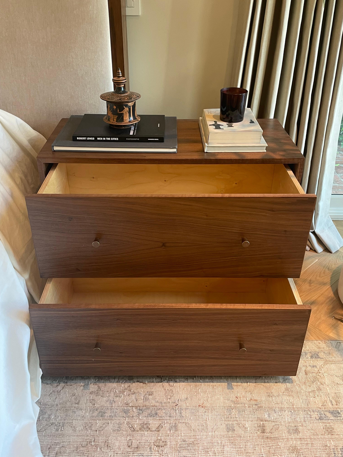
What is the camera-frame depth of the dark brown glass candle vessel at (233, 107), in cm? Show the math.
Opposite edges: (233, 87), (233, 122)
Real span parallel to the image plane ≈ 10.0 cm
Span in the image = 122 - 87 = 35 px
Focal length ≈ 380 px
Distance = focal length * real span / span in the image = 380 * 10.0 / 35 = 108.6 cm
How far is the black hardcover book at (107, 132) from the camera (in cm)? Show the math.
Opposite edges: (76, 128), (164, 129)
Real span parallel to the image plane ≈ 25.1 cm
Span in the image = sqrt((164 - 76)^2 + (129 - 128)^2) = 88 px
Distance = focal length * real span / span in the image = 380 * 25.1 / 88 = 108.4 cm
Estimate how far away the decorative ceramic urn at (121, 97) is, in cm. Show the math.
Opposite edges: (118, 68), (118, 127)
Real span parallel to the image plane ≈ 16.6 cm
Span in the image = 127 - 68 = 59 px
Distance = focal length * real span / span in the image = 380 * 16.6 / 59 = 106.9 cm
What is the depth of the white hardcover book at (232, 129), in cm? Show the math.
Opposite edges: (203, 130), (261, 128)
Real span parallel to the image plane ≈ 16.0 cm
Span in the image = sqrt((261 - 203)^2 + (130 - 128)^2) = 58 px
Distance = focal length * real span / span in the image = 380 * 16.0 / 58 = 104.8 cm
